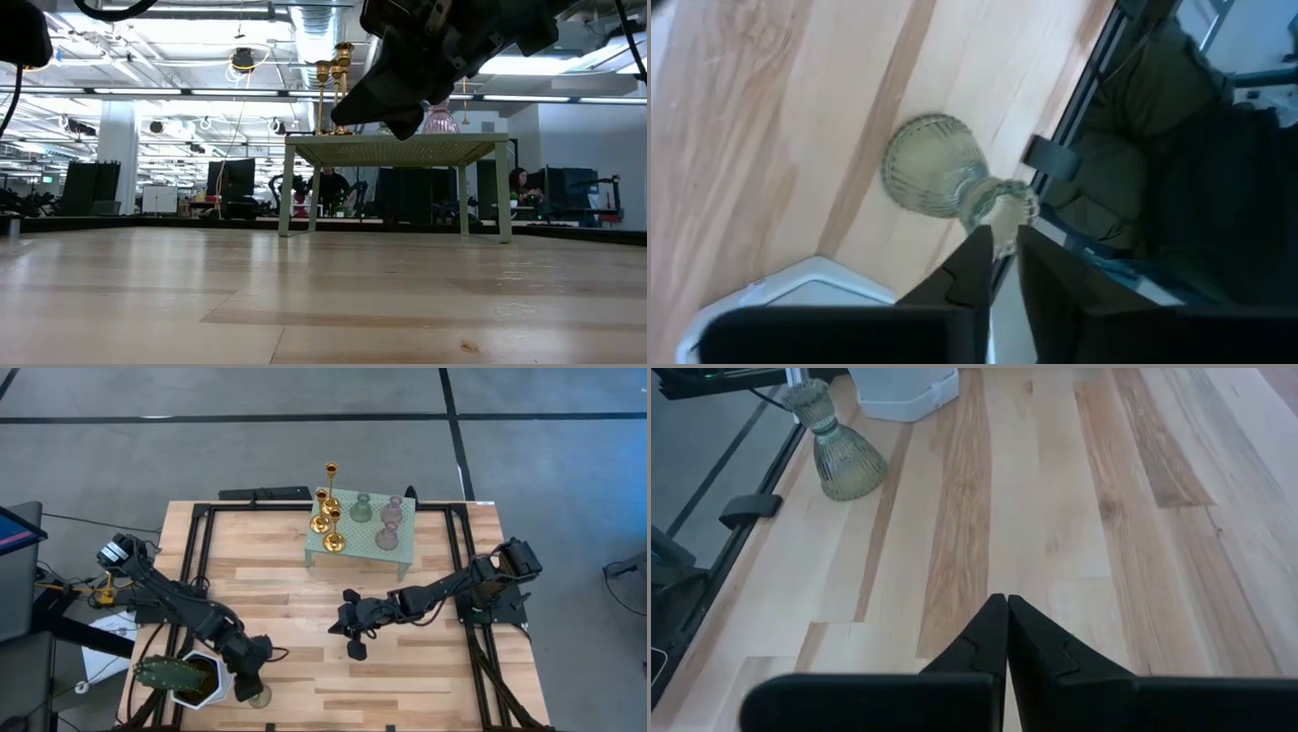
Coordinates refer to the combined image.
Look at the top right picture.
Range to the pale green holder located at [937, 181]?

0.189 meters

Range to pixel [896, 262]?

0.244 meters

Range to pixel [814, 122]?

0.185 meters

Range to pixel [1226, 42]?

1.741 meters

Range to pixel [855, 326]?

0.035 meters

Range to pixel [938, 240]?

0.256 meters

